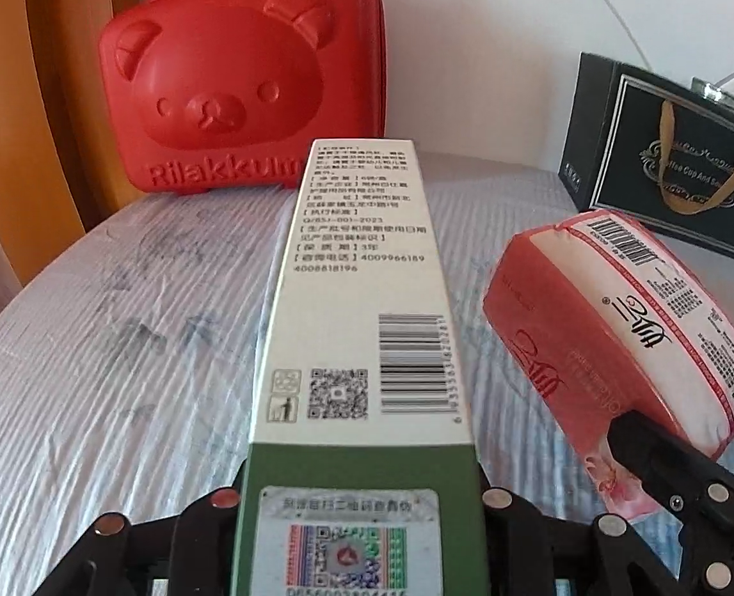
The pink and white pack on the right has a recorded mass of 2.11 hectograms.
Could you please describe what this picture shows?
A gripper is around a long white and green box above a ridged, light-coloured cloth, with a red bear-faced case, a pink and white tissue pack and a dark bag or box with gold decoration nearby.

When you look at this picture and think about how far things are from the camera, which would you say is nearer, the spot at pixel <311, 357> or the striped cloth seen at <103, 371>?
the spot at pixel <311, 357>

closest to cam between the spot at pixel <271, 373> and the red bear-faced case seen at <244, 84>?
the spot at pixel <271, 373>

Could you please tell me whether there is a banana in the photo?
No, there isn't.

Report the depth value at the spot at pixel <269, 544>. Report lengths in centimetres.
roughly 6.0 centimeters

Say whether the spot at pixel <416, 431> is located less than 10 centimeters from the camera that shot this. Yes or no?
yes

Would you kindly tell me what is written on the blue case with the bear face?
The case with the bear face is actually red, and the visible lettering on it reads "Rilakkum", with the rest hidden.

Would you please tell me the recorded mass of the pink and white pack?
The recorded mass of the pink and white pack is 2.11 hectograms.

